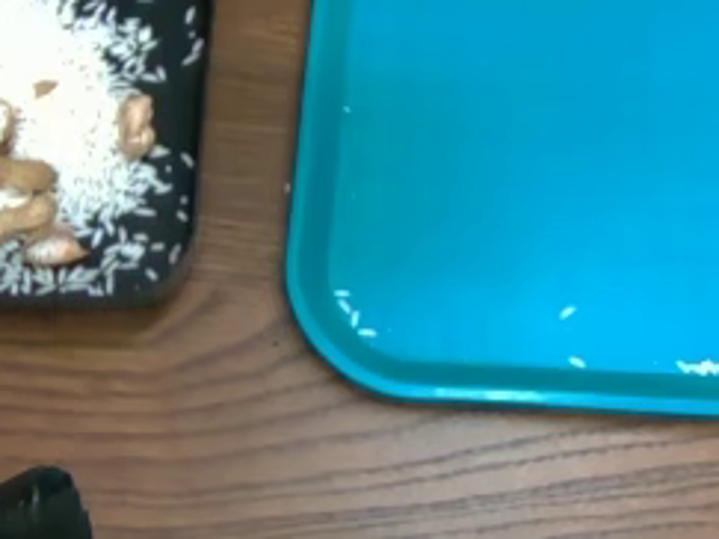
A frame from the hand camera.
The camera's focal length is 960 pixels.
1. Depth of the point at (643, 448) from the viewer, in cm? Number only.
33.9
2. Estimate how far from the lens the point at (140, 279) is. [cm] Number only.
35.3
3. Depth estimate for the point at (682, 365), please. [cm] Number only.
34.4
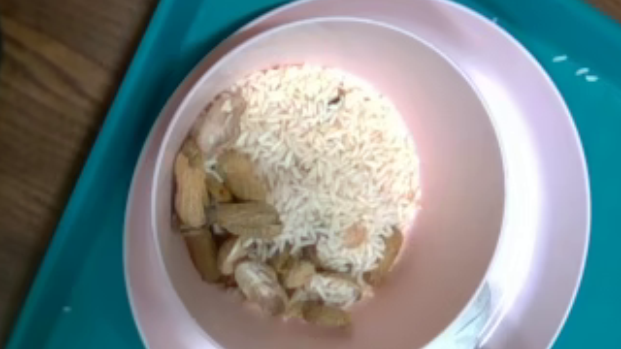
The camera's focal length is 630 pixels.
4. Depth of the point at (328, 185) from the viewer, in cm? Number only.
23.5
5. Estimate how far from the lens the point at (167, 346) is. [cm] Number only.
22.8
6. Depth estimate for the point at (538, 309), please. [cm] Number only.
27.5
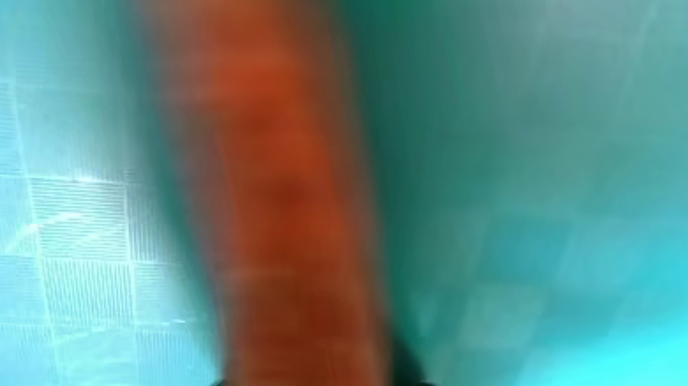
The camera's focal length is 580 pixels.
7. Depth of the point at (517, 194) from the viewer, in cm? Number only.
8.2
8. Estimate how far from the lens the point at (133, 233) is. [cm] Number only.
8.0
9. Depth estimate for the point at (597, 207), please. [cm] Number only.
8.3
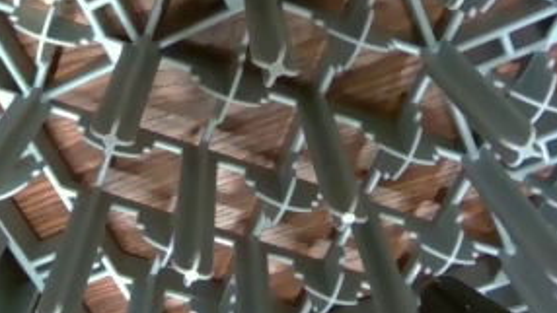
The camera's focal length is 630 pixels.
10. Depth of the point at (291, 100) from the viewer, in cm? Number only.
26.3
11. Estimate how far from the lens the point at (511, 193) is. [cm] Number only.
26.6
12. Depth estimate for the point at (497, 96), please. [cm] Number only.
23.2
